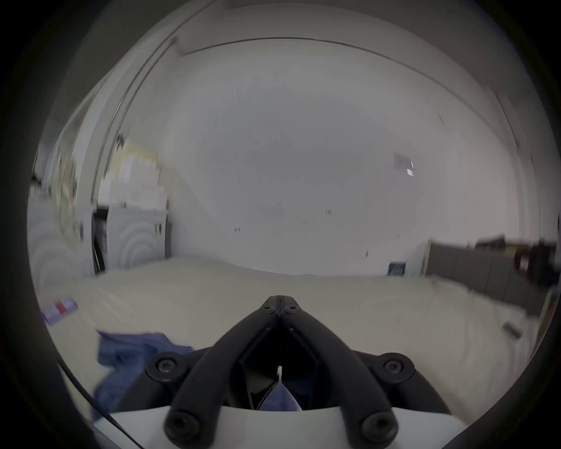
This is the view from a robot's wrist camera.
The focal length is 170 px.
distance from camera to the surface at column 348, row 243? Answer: 1133 mm
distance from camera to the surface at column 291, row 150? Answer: 1159 mm
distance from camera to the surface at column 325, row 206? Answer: 1145 mm
